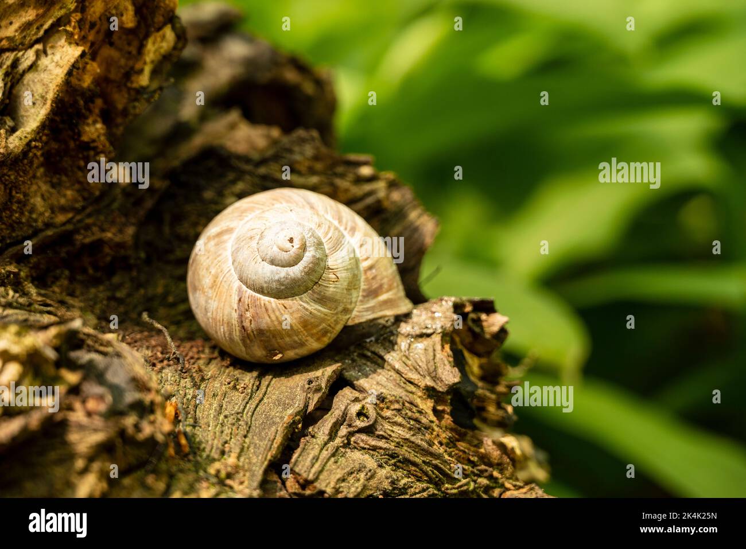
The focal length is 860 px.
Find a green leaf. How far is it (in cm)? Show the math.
Location: (523, 311)
Endpoints: (427, 254), (587, 355)
Span in pixels = sqrt((587 - 427)**2 + (355 - 254)**2) = 189 px
True span ~ 4.7 cm
Depth = focal length * true span / span in pixels = 860 * 4.7 / 189 = 21.4 cm
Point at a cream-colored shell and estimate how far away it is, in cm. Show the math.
Location: (290, 276)
Endpoints: (186, 285), (395, 267)
Span in pixels = sqrt((395 - 186)**2 + (285 - 267)**2) = 210 px
True span ~ 3.9 cm
Depth = focal length * true span / span in pixels = 860 * 3.9 / 210 = 16.0 cm
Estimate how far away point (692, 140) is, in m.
0.287
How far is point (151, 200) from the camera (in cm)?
18.5
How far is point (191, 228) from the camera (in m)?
0.188
